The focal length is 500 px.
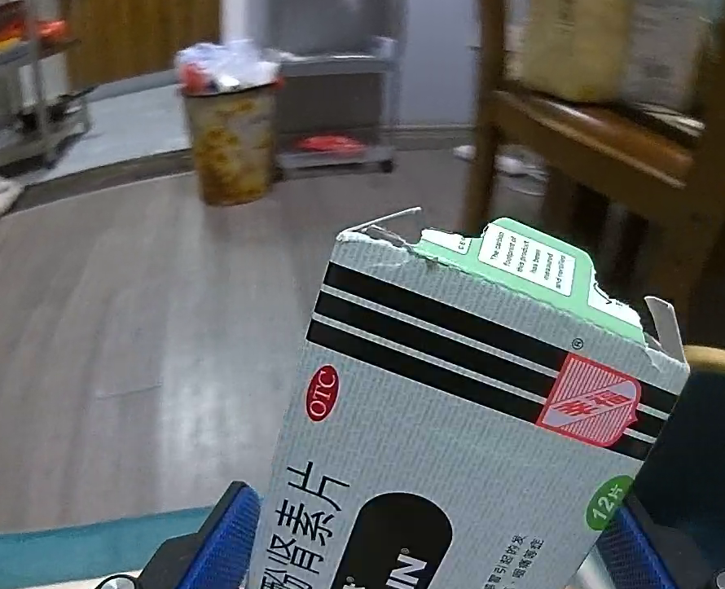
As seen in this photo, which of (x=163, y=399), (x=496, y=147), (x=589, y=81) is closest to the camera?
(x=589, y=81)

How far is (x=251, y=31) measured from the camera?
1.216 metres

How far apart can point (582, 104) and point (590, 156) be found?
0.080 meters

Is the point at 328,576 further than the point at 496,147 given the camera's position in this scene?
No

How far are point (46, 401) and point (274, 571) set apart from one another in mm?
751

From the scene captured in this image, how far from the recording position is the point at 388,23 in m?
1.232

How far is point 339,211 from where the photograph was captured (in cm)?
116.9

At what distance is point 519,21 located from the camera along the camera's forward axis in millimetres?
505

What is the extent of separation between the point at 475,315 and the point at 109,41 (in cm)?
330.1

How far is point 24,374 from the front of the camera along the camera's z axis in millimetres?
718

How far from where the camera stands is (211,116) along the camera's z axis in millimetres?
1064

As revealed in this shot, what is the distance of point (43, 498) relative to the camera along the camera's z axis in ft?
1.719

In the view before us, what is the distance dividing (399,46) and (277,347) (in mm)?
863

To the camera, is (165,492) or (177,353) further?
(177,353)

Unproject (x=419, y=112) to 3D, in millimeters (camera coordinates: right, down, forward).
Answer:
(167, -578, 1505)

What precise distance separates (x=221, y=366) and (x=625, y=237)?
71.8cm

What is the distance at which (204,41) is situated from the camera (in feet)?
8.829

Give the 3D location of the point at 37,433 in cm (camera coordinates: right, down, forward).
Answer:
(-49.5, 18.6, 61.5)

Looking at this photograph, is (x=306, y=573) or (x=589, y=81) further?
(x=589, y=81)

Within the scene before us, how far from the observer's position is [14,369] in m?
0.728

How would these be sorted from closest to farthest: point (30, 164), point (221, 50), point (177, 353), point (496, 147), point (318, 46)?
1. point (496, 147)
2. point (177, 353)
3. point (221, 50)
4. point (318, 46)
5. point (30, 164)

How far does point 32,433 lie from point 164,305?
34.0 cm

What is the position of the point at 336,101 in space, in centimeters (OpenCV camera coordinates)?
(-8.5, -54.6, 134.7)
